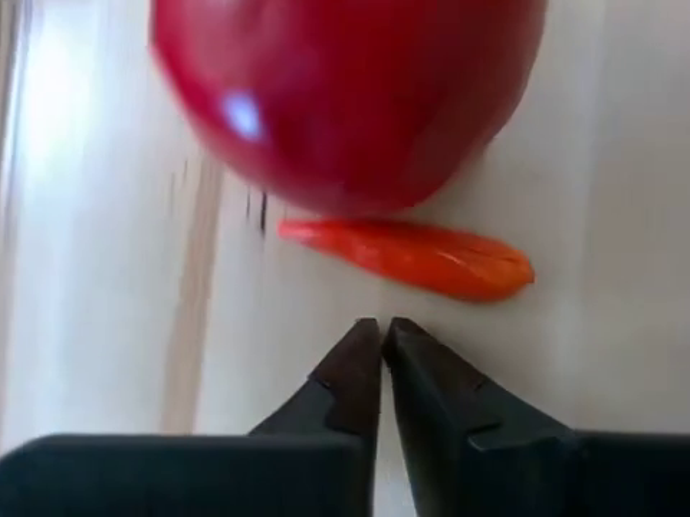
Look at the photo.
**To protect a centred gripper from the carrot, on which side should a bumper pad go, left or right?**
Right

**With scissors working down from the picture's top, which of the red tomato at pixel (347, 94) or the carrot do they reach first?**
The red tomato

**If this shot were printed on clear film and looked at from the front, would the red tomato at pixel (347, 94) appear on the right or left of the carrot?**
Left

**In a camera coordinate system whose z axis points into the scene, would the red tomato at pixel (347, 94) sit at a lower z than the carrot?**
Yes

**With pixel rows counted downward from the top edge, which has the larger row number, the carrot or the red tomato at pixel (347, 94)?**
The carrot

